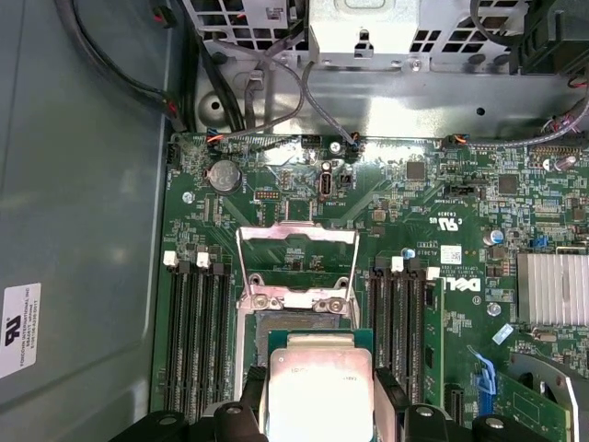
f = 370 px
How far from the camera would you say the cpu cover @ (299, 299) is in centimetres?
22.2 centimetres
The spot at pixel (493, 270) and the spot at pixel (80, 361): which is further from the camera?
the spot at pixel (493, 270)
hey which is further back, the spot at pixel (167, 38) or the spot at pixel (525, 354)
the spot at pixel (167, 38)
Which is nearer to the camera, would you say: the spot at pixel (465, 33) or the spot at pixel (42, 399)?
the spot at pixel (42, 399)
